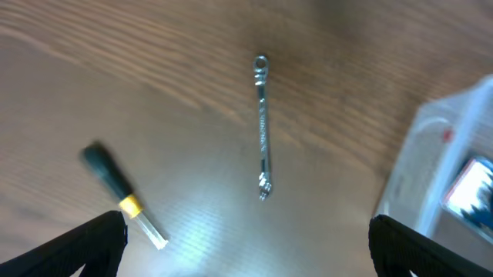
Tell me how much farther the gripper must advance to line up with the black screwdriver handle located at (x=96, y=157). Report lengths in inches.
7.0 inches
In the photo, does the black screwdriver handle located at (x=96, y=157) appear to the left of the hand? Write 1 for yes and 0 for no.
1
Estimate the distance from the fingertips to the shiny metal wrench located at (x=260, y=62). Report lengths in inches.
9.4 inches
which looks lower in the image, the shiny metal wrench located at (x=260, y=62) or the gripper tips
the gripper tips
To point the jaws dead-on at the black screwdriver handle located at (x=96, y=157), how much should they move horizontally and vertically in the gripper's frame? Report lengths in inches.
6.9 inches left, 2.9 inches down
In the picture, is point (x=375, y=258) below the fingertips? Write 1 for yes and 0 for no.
1
